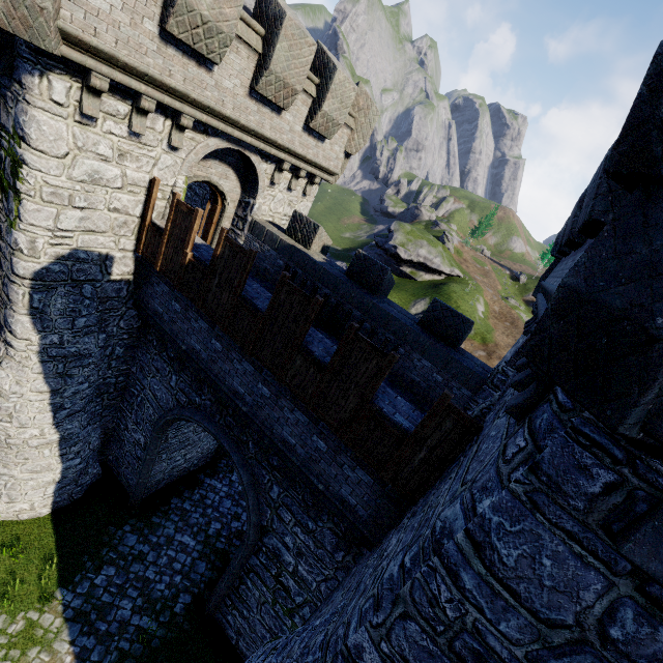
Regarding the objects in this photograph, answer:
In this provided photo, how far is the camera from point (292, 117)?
34.8 feet

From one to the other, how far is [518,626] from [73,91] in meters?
11.0

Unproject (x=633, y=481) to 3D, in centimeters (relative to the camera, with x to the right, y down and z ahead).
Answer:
(220, 109, 241)

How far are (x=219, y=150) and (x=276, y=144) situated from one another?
184 cm

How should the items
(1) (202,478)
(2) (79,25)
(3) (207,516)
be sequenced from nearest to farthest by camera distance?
1. (2) (79,25)
2. (3) (207,516)
3. (1) (202,478)

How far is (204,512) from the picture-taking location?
47.4 ft

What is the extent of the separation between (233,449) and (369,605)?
6328mm

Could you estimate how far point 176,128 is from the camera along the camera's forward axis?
337 inches

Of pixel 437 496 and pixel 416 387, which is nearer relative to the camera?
pixel 437 496

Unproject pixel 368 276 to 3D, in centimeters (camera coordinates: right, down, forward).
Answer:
(121, -182, 1088)

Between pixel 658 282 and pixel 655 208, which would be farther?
pixel 655 208

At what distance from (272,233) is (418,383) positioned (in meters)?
7.18

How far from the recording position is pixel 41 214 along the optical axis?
25.0 ft

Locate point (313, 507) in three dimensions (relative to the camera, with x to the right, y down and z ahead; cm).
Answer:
(-45, 438, 827)

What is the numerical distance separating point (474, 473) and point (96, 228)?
33.1 feet

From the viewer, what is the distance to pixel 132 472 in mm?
13227

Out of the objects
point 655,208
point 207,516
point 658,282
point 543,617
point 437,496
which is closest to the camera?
point 658,282

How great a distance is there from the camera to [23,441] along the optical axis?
33.3 ft

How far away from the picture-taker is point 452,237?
60.7 meters

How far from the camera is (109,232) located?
351 inches

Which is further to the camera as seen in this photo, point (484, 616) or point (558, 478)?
point (484, 616)

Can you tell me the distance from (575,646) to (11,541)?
1551cm

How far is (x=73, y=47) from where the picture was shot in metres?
6.15
